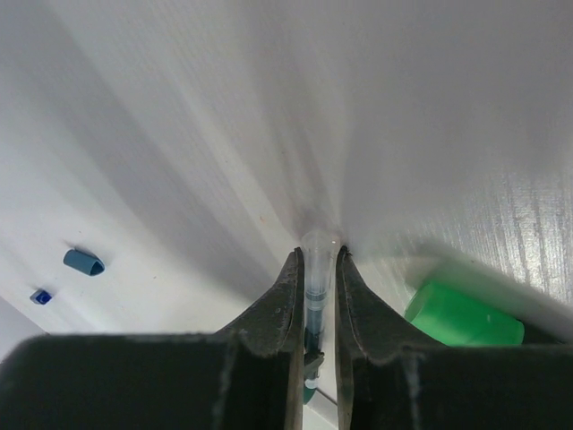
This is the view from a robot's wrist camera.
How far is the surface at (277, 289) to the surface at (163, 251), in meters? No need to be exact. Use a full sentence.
From the surface at (277, 289) to the surface at (163, 251) it is 0.14 m.
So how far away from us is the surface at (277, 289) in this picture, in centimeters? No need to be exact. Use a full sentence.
From the viewpoint of this photo, the surface at (277, 289) is 10 cm away.
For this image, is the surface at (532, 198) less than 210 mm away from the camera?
Yes
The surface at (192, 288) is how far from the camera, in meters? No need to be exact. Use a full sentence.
The surface at (192, 288) lies at roughly 0.25 m from the camera.
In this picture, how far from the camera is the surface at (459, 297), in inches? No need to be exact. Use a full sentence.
The surface at (459, 297) sits 5 in from the camera.
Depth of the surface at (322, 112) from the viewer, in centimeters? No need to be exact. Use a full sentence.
From where the picture was taken, the surface at (322, 112) is about 11 cm away.
